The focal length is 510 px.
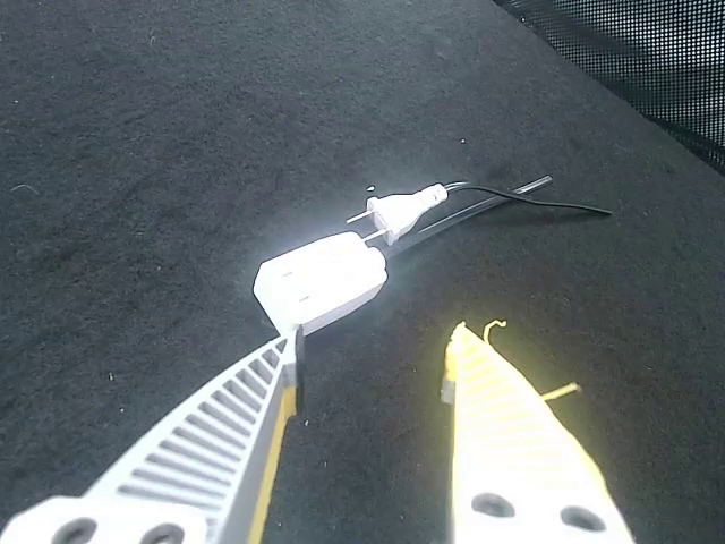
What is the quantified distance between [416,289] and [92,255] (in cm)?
14.1

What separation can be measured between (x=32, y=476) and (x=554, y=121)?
1.175ft

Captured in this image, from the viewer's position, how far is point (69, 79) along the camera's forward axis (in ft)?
0.838

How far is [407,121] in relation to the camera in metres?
0.315

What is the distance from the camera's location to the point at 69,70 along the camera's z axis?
25.8cm

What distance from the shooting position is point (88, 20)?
28.2 centimetres

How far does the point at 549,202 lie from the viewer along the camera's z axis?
0.312 metres

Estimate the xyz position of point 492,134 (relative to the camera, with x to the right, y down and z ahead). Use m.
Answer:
(0.092, -0.085, 0.333)

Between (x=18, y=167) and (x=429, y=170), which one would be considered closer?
(x=18, y=167)

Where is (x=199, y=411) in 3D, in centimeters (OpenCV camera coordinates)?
(-2.8, 2.8, 9.7)

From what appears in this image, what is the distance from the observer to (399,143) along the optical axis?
30.1 cm

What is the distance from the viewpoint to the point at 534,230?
293mm

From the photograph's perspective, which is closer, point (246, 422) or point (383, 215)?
point (246, 422)

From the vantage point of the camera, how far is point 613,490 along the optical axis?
218 mm

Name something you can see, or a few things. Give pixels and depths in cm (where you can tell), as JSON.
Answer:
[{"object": "black cord", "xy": [527, 200]}, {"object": "black counter", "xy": [136, 136], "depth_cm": 24.8}, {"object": "white outlet socket", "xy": [321, 282], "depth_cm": 20.7}]

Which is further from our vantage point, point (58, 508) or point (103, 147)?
point (103, 147)

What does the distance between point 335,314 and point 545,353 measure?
10.7cm

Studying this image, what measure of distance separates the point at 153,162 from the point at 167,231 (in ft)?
0.132
